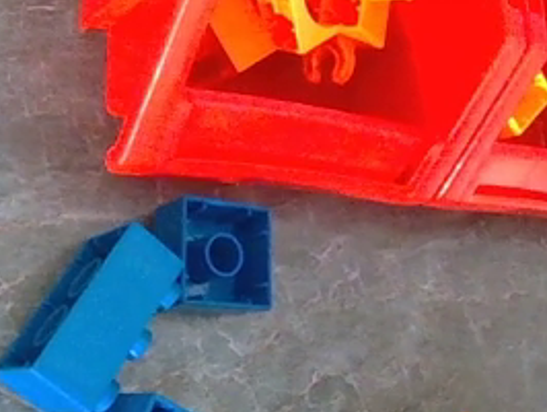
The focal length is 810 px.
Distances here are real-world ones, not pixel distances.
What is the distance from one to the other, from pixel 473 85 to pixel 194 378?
128 millimetres

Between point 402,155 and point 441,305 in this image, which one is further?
point 441,305

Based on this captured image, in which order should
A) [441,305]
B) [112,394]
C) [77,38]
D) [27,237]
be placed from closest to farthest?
[112,394], [27,237], [77,38], [441,305]

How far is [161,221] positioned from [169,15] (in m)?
0.070

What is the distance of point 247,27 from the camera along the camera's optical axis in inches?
9.77

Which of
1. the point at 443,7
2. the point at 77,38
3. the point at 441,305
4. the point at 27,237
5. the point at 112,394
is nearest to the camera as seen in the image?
the point at 112,394

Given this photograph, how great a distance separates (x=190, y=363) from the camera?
0.831ft

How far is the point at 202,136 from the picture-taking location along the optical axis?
22.6cm

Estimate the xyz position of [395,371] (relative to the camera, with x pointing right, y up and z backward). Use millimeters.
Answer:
(45, -61, -303)

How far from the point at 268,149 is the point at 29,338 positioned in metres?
0.086

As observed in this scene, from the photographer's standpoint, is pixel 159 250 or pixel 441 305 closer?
pixel 159 250

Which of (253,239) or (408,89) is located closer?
(253,239)

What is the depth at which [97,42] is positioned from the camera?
255 millimetres

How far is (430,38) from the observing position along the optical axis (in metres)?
0.276

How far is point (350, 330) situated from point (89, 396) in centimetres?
11.9

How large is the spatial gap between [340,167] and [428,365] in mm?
98

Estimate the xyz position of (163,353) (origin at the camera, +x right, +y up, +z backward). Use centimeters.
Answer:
(-3.4, -4.5, -24.9)

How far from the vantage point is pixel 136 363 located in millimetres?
242

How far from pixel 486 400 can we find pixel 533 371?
0.110 feet

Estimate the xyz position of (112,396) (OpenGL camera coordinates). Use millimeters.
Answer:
(-41, -48, -206)

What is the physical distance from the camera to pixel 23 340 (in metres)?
0.221

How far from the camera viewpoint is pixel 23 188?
23.2 centimetres

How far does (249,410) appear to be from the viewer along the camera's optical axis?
262 mm
